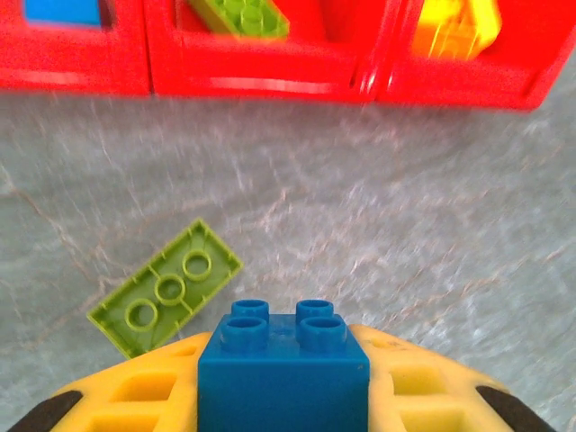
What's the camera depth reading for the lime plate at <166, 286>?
16.1 cm
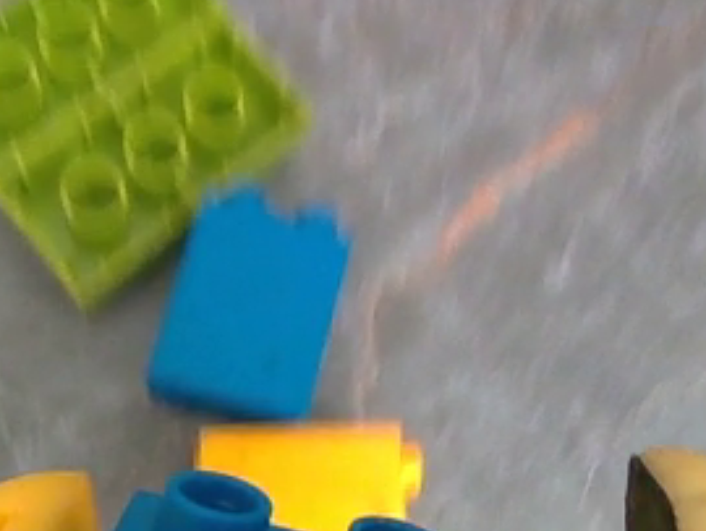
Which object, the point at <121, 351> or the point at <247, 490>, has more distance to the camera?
the point at <121, 351>
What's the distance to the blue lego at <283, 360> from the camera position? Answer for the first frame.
6.4 cm
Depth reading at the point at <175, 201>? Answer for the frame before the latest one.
19.1 cm
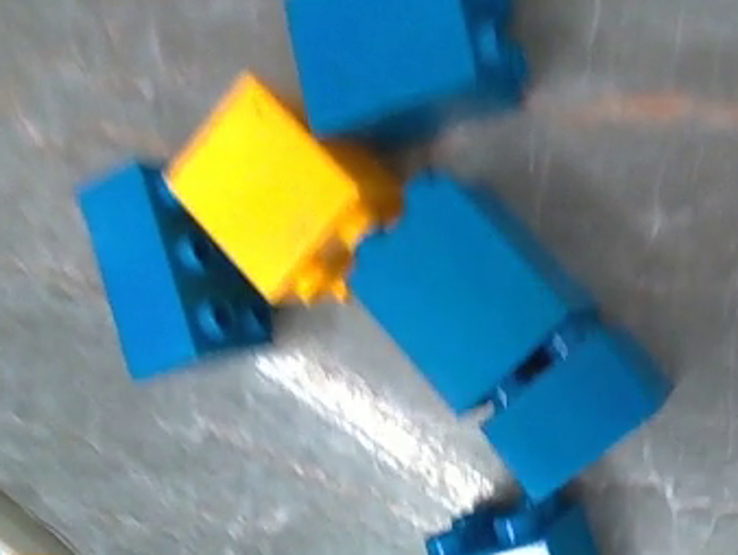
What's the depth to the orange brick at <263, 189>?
18.9 cm
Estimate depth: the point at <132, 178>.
20.5 cm
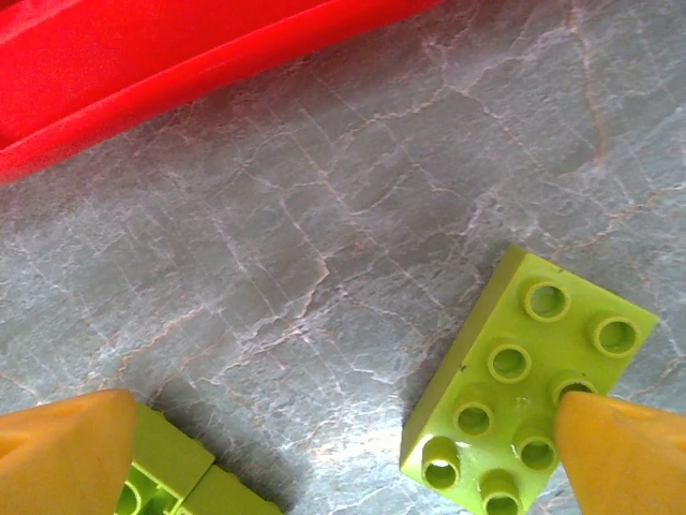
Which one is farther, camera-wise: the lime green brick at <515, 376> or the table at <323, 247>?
the table
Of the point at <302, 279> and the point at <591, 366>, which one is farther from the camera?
the point at <302, 279>
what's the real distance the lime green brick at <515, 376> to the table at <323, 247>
6.0 cm
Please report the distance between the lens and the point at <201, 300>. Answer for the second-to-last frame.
20.2 cm
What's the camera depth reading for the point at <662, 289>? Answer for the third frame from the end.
25.7 cm
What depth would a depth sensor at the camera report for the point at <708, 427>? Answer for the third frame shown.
17.7 cm
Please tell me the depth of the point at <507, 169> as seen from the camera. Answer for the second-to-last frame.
19.8 cm
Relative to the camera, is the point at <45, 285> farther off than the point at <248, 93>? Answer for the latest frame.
yes
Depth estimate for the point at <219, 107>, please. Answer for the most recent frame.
12.0 cm
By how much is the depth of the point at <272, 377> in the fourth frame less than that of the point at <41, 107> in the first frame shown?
5.7 cm
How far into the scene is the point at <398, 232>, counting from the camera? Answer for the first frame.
21.9 cm
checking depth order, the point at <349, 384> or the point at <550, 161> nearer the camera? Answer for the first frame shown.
the point at <349, 384>
